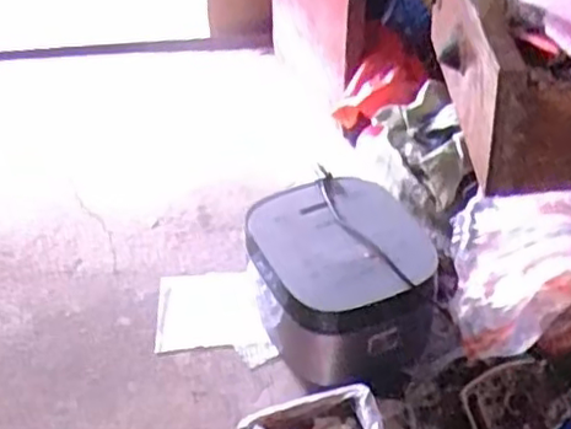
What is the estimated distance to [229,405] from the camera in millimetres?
1221

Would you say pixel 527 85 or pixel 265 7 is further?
pixel 265 7

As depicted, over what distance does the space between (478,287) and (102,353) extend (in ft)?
2.054

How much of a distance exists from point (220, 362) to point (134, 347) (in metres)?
0.150

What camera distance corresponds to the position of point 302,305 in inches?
43.87

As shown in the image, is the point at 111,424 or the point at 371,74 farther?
the point at 371,74

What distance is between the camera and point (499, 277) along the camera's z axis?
1.143 meters

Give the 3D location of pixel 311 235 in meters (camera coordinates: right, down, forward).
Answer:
(0.040, 0.032, 1.194)

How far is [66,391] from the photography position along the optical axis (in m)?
1.255

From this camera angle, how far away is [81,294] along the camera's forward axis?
1.431 metres

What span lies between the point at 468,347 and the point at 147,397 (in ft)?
1.688

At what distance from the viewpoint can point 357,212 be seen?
126.7cm

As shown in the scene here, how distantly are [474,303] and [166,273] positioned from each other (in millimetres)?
588

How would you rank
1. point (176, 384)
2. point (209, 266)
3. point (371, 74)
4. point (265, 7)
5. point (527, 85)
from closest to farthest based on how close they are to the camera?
point (527, 85)
point (176, 384)
point (209, 266)
point (371, 74)
point (265, 7)

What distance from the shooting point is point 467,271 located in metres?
1.220

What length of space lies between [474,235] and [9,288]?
82.8 cm

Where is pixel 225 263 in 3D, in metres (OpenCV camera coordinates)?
(-0.115, 0.094, 1.468)

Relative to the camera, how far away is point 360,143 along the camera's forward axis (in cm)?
172.6

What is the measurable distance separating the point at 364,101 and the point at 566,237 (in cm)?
67.2

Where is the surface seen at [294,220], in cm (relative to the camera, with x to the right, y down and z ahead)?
(1.3, 1.0, 120.4)

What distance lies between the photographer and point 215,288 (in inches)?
55.31

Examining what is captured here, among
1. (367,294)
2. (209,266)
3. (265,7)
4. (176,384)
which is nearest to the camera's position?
(367,294)

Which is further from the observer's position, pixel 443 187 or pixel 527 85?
pixel 443 187
